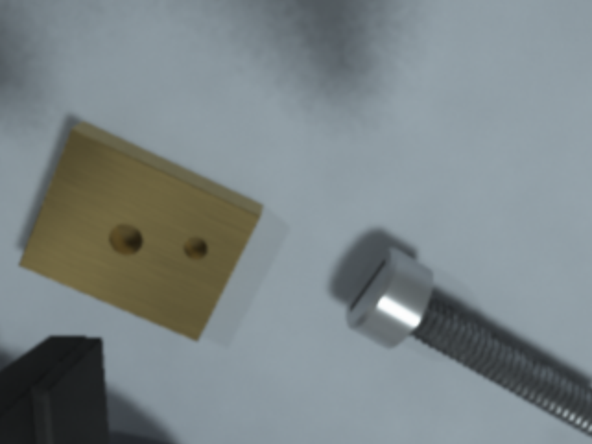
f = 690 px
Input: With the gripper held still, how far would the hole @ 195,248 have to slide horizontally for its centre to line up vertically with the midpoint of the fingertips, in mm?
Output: 51 mm.
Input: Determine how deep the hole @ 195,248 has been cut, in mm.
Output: 9 mm.
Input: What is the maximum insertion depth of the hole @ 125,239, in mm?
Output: 11 mm.
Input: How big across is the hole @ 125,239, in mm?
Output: 11 mm.
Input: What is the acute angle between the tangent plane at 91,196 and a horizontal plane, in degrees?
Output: 0 deg.
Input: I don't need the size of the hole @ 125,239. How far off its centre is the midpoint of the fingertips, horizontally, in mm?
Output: 70 mm.
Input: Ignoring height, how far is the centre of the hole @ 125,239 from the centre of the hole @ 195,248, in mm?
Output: 23 mm.
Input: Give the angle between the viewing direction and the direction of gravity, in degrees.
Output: 20 deg.
